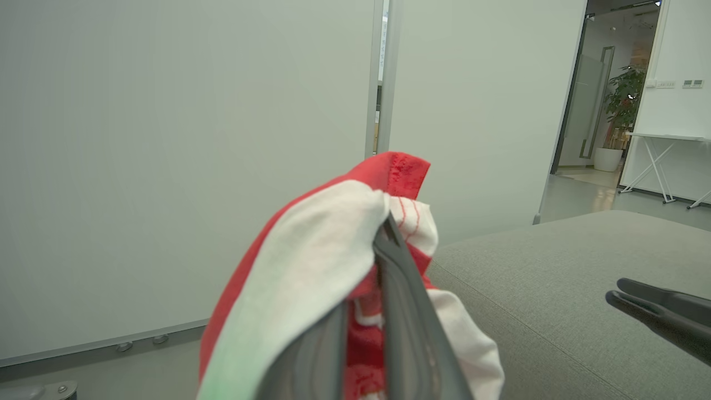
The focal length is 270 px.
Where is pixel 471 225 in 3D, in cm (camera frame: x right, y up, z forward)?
(48.2, -14.1, 114.5)

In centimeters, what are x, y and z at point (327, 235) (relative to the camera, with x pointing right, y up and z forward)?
(-0.7, -1.1, 6.6)

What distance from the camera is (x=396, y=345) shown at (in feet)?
0.190

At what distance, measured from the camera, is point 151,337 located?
74.3 cm

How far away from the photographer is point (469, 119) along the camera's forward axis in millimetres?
992

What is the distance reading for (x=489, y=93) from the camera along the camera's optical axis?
39.49 inches

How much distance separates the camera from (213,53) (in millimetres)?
592

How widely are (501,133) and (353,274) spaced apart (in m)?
1.207

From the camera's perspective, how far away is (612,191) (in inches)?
129.73

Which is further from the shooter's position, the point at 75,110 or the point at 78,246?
the point at 78,246

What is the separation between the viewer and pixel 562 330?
0.413m

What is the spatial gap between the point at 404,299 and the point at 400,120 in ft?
2.775

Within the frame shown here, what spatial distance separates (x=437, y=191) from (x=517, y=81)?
548mm

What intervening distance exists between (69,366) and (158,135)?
0.633m

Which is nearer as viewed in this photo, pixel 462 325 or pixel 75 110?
pixel 462 325

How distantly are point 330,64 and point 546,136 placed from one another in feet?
3.522

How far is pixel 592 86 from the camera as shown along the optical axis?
13.172 ft

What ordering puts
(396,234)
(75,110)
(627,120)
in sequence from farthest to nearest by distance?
1. (627,120)
2. (75,110)
3. (396,234)

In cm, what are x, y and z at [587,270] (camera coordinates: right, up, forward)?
(47.0, -16.1, 54.1)

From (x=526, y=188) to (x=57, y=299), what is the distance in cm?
163.9

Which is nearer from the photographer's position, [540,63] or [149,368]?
[149,368]

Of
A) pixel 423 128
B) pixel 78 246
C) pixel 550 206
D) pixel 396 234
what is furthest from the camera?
pixel 550 206

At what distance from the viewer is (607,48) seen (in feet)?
12.972
